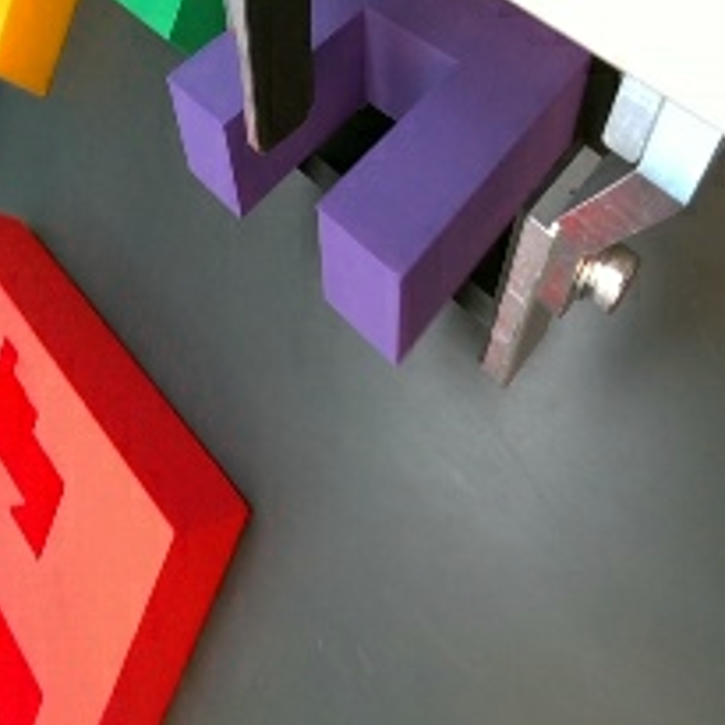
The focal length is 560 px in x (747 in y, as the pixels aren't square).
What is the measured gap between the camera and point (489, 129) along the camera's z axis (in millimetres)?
163

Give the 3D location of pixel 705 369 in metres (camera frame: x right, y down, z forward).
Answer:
(0.117, 0.002, 0.190)

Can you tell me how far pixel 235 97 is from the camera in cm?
17.2

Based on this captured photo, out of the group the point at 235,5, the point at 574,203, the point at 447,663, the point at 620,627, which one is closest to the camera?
the point at 574,203

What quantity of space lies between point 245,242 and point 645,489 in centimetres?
19.5

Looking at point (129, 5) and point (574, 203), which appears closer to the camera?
point (574, 203)

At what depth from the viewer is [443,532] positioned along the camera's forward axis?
22.9 cm

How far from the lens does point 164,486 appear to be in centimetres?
24.1

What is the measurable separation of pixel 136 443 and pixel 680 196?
8.97 inches

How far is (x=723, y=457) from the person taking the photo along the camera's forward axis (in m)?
0.188

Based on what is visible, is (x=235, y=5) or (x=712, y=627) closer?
(x=235, y=5)

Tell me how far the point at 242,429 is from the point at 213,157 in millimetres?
122

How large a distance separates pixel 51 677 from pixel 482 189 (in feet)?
0.821

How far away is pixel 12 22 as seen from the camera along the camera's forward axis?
0.321 m

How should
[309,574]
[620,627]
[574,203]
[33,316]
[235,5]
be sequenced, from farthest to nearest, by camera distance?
[33,316], [309,574], [620,627], [235,5], [574,203]

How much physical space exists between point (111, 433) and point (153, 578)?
0.177 feet

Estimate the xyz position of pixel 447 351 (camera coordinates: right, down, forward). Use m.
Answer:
(0.035, -0.003, 0.231)

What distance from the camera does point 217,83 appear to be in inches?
6.88

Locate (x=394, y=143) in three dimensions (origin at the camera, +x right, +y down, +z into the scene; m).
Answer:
(0.009, -0.048, 0.161)

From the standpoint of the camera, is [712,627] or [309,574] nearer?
[712,627]

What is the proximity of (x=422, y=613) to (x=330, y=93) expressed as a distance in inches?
6.26

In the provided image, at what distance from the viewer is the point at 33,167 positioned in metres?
0.359

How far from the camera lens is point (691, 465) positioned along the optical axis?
191 mm
